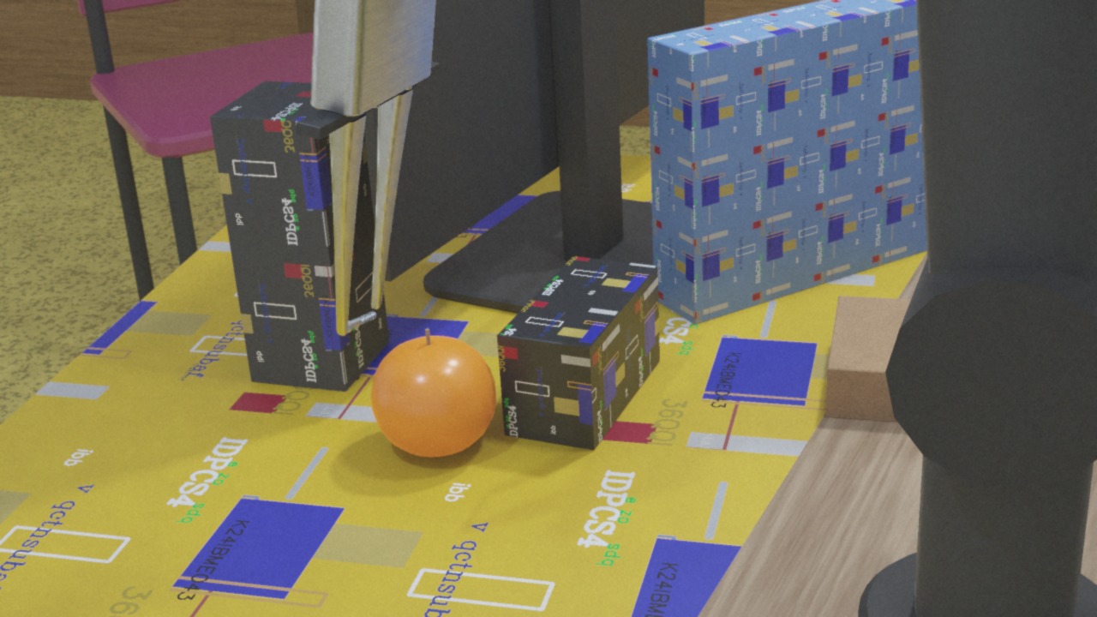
Next, the distance between the monitor near (x=515, y=131) and the box near (x=292, y=243). Answer in m. Digits only.
0.194
how far away is the surface at (x=635, y=118) from the camera in this shot
Answer in m. Digits only.
3.424
i need the depth for the monitor near (x=515, y=131)
Answer in m. Digits only.
1.089
Looking at this photo, what's the depth of the box near (x=292, y=243), in m? Digits only.
0.989
What distance separates the surface at (x=462, y=440) from the camera, in m? Digits only.
0.920
